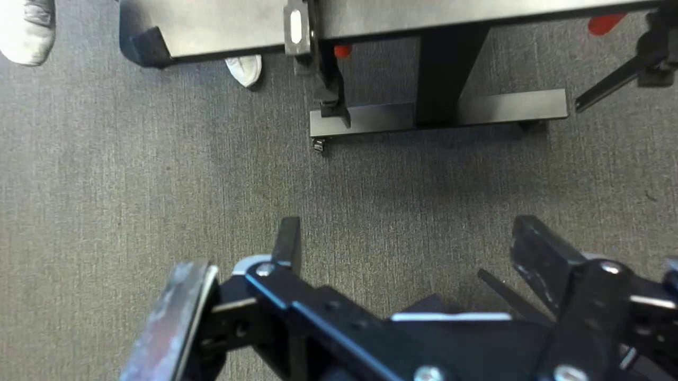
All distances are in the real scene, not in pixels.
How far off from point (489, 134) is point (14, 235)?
4.936 feet

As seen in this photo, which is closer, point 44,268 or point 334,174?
point 334,174

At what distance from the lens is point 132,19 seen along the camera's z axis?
322 millimetres

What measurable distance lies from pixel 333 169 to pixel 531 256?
0.949m

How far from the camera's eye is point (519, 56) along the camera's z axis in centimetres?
100.2

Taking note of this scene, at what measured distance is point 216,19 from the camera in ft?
1.006

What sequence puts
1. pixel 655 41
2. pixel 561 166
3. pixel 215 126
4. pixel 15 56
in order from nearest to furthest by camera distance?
pixel 655 41 → pixel 15 56 → pixel 561 166 → pixel 215 126

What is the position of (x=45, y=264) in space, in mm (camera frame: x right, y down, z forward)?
(-945, 233, 1246)

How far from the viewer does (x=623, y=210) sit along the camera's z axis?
0.936 metres

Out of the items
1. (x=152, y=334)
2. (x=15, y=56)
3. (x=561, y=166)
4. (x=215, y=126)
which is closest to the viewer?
(x=152, y=334)

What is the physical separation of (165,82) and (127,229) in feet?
1.542

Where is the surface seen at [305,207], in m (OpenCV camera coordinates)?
(-0.101, 0.044, 1.099)

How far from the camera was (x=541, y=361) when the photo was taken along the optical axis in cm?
7.2

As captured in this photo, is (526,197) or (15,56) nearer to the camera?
(15,56)

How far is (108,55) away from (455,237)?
3.946ft

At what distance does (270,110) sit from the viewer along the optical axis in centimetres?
113.1

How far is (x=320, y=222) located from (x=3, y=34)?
2.508 feet

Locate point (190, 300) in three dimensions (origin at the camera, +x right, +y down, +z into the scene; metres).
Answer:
(-0.038, 0.028, 0.099)

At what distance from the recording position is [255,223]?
1127 mm

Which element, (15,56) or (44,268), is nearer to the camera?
(15,56)

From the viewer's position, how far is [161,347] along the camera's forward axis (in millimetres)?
84

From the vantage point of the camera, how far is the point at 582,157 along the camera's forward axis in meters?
0.960

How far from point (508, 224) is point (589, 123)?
31.5 cm
